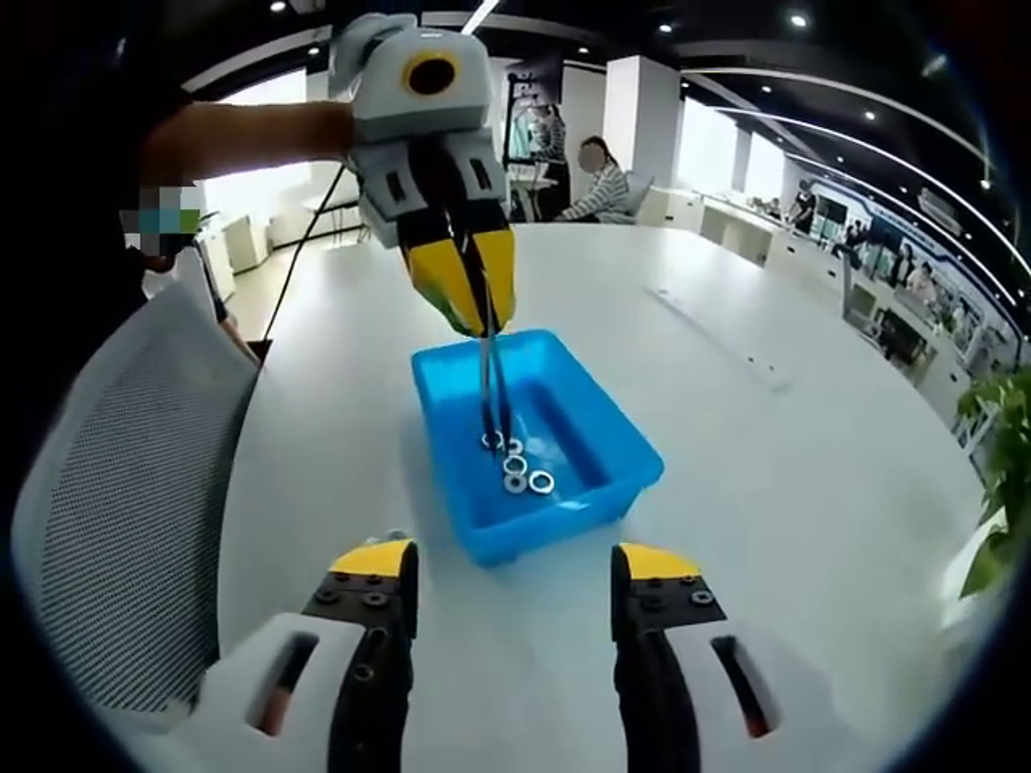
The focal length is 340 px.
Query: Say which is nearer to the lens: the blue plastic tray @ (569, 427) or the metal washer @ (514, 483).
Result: the metal washer
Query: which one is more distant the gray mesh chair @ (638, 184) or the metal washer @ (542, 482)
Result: the gray mesh chair
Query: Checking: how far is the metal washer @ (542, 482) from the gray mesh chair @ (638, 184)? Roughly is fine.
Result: 2555 millimetres
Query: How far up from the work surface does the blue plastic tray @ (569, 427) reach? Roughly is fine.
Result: 53 millimetres
